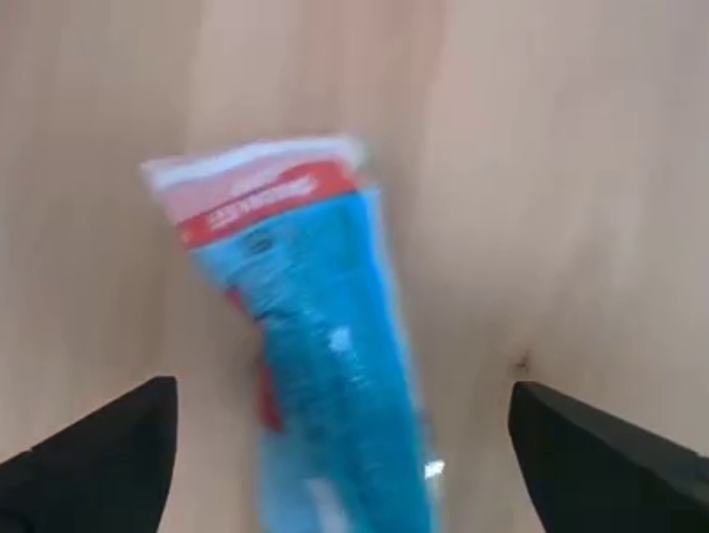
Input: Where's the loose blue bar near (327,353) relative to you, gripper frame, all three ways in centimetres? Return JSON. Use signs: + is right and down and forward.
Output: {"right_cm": -0.6, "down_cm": -1.8, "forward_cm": -1.5}
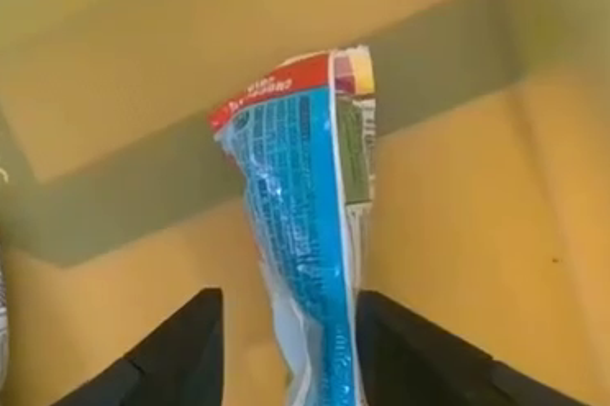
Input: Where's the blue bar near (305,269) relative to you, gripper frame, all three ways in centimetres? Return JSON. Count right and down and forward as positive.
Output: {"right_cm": 0.3, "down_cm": -0.6, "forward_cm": 1.3}
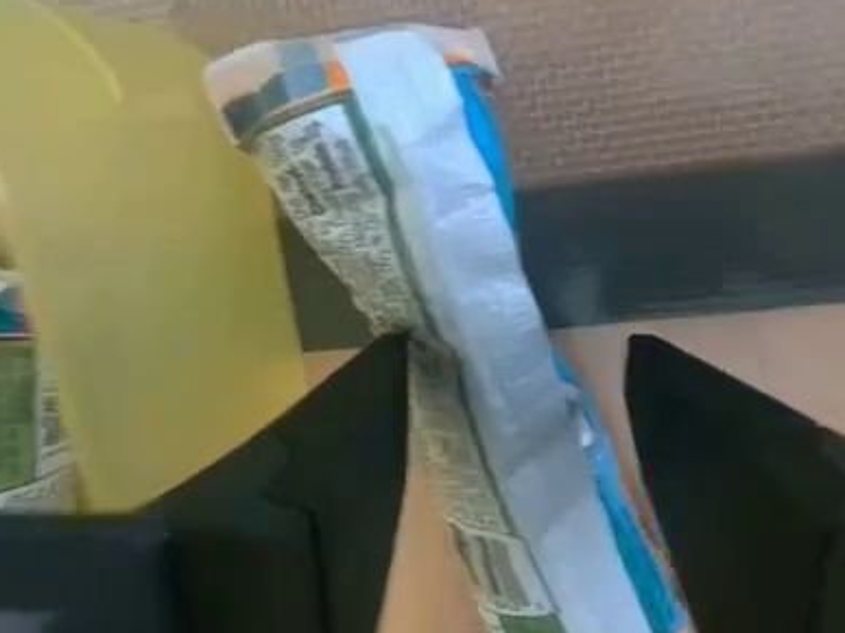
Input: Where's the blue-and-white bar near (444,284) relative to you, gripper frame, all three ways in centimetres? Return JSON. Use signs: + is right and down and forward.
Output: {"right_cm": -1.0, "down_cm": -1.9, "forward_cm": -1.0}
